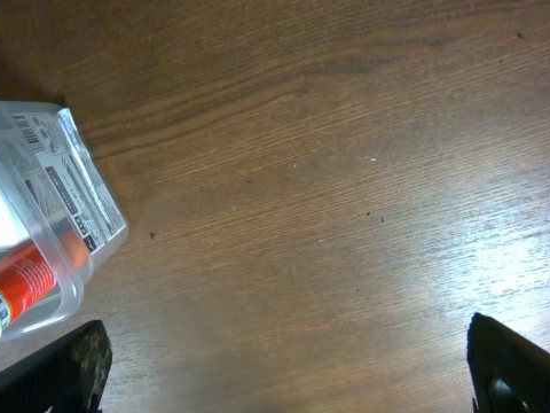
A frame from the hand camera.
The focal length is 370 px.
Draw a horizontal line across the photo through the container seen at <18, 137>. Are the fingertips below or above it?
below
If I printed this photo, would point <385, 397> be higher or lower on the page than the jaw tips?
lower
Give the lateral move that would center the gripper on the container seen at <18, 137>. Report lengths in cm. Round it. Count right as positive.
-14
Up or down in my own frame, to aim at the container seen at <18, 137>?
up
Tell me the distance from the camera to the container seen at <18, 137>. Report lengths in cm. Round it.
20
